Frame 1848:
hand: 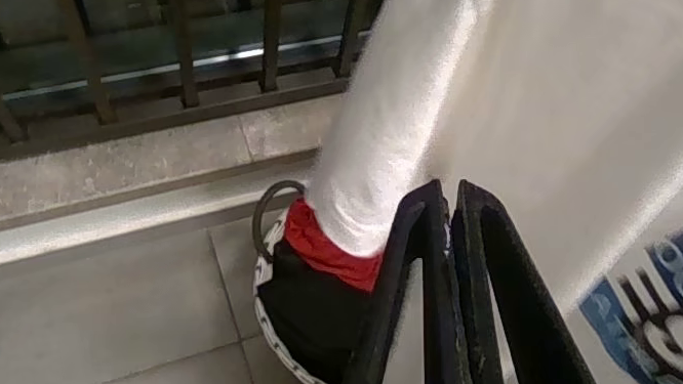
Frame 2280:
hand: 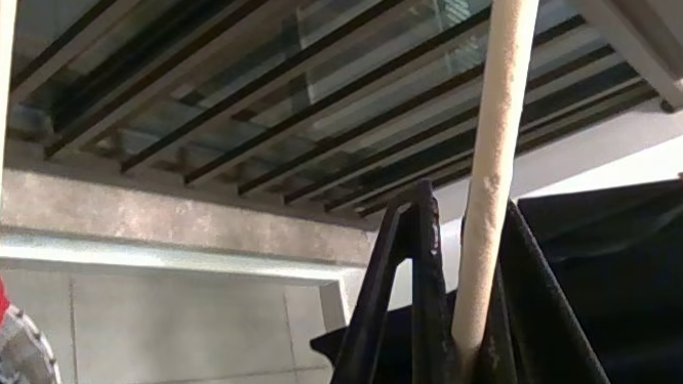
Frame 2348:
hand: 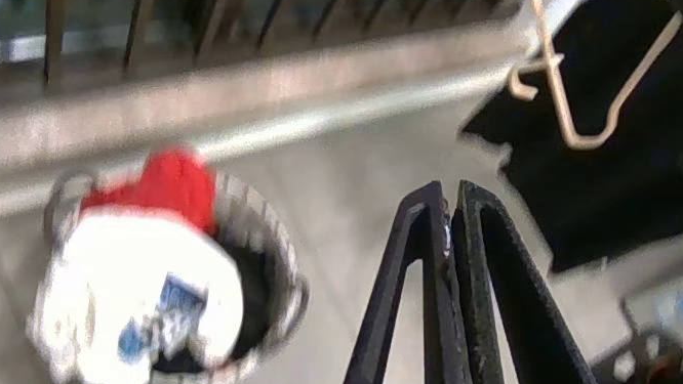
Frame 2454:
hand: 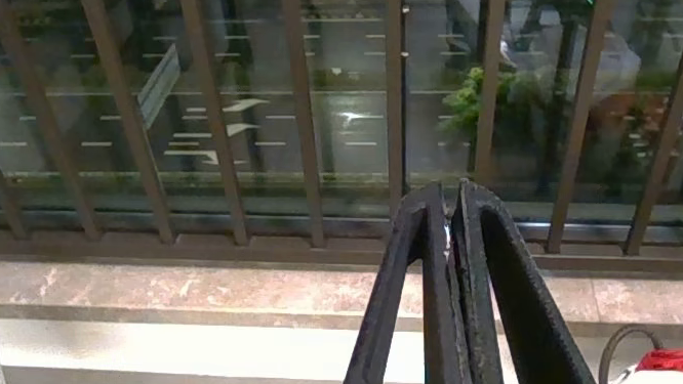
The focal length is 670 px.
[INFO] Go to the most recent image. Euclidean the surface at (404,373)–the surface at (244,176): 43.7 centimetres.
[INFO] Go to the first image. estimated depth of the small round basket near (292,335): 98.3 centimetres.
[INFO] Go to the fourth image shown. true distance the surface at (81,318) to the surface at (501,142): 76.9 centimetres.
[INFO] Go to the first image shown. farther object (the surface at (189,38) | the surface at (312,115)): The surface at (312,115).
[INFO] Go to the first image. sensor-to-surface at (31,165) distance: 109.5 centimetres.
